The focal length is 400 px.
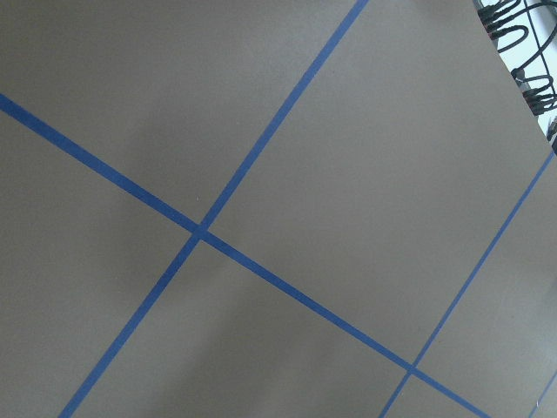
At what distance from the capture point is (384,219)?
0.496 m

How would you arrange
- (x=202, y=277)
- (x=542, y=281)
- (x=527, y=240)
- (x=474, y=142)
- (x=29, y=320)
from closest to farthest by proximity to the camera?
(x=29, y=320) → (x=202, y=277) → (x=474, y=142) → (x=527, y=240) → (x=542, y=281)

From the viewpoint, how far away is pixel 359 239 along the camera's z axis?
485 millimetres

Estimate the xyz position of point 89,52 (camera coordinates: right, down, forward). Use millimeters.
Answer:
(-147, -123, 314)

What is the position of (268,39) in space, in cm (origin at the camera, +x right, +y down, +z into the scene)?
(-1.0, -16.0, 37.8)

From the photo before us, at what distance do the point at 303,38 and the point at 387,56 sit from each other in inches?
4.22

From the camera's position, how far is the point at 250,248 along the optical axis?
420mm

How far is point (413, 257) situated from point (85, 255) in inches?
15.47

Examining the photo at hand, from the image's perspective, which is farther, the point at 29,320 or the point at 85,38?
the point at 29,320

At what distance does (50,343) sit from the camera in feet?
1.147

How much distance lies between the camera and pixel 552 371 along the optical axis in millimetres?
793

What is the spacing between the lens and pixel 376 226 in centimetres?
49.3

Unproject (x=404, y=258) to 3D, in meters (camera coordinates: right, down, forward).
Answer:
(0.163, 0.061, 0.527)

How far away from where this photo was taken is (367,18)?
420 mm

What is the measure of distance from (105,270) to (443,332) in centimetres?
48.3

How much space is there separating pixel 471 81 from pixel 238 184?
332 mm

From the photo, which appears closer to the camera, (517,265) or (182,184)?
(182,184)

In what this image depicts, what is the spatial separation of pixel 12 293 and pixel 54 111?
0.152 meters

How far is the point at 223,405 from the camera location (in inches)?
17.68

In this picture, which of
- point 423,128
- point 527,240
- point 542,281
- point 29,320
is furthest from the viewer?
point 542,281

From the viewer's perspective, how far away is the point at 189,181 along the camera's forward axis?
14.73 inches

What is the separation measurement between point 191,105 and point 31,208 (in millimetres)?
155

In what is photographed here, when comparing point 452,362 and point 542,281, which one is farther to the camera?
point 542,281
